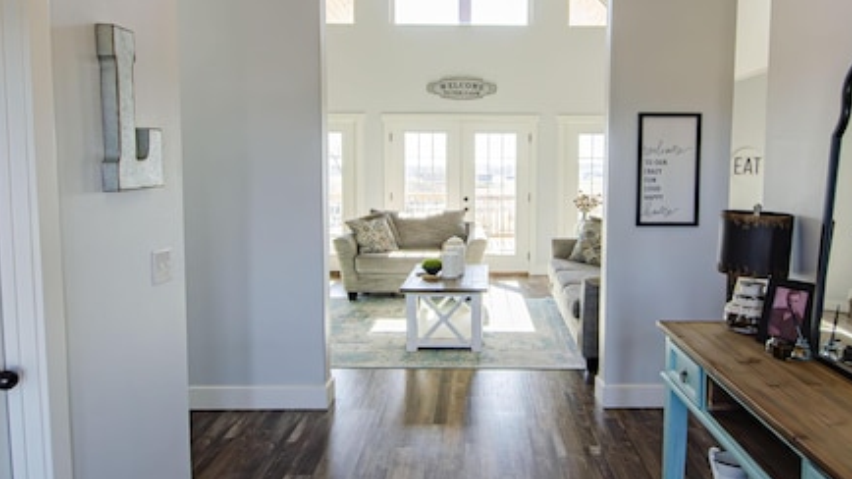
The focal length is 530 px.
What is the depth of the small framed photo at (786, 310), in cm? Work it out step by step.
Endpoints: (788, 279), (788, 341)
Real size ≈ 21.0 cm
Size in the image = 341 − 279 = 62 px
Depth = focal length × real size ÷ size in the image = 530 × 21.0 ÷ 62 = 179.5 cm
